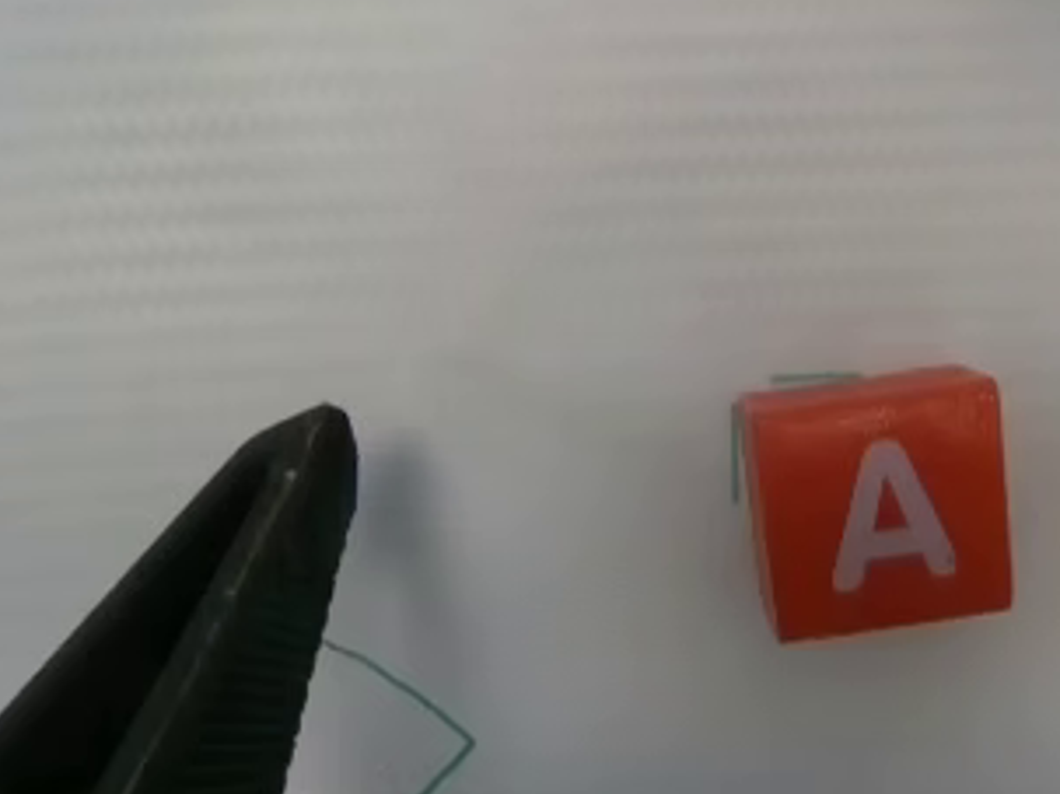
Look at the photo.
width check, the block vs 0.5 inches: is it wider
a) Yes b) No
Answer: a) Yes
Please tell me the depth of the tabletop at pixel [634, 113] as seen from the camera.
a) 2.7 inches b) 5.4 inches
Answer: b) 5.4 inches
